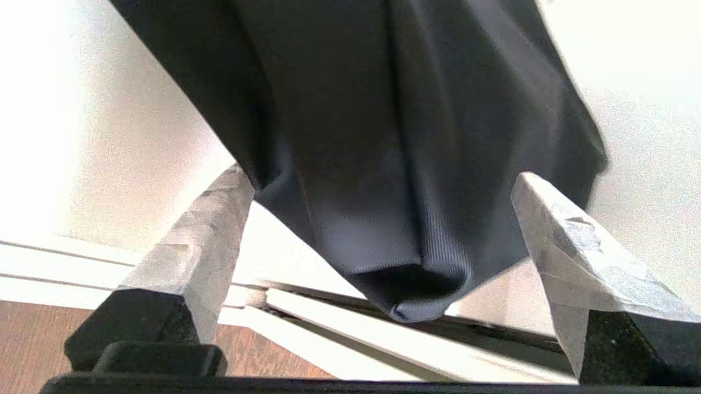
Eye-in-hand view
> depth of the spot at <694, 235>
25.1cm
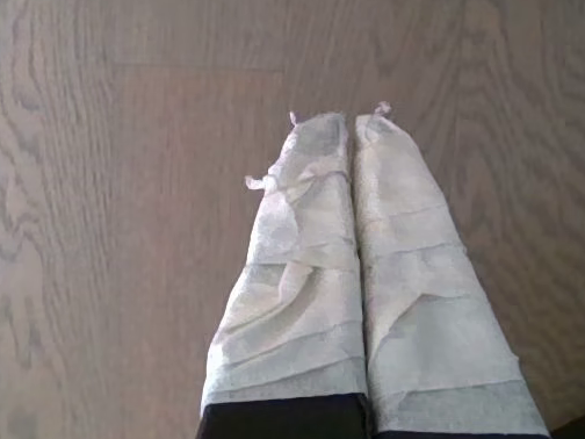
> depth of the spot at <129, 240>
59.1cm
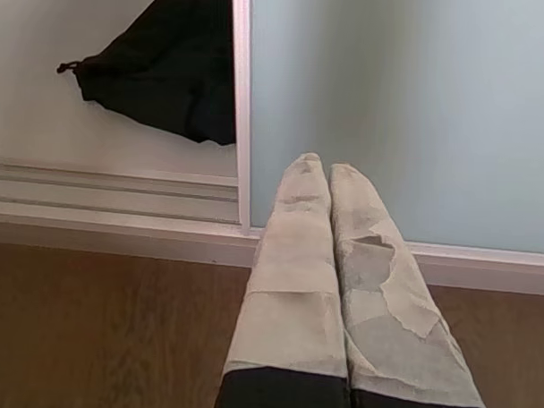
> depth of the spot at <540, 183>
70.5cm
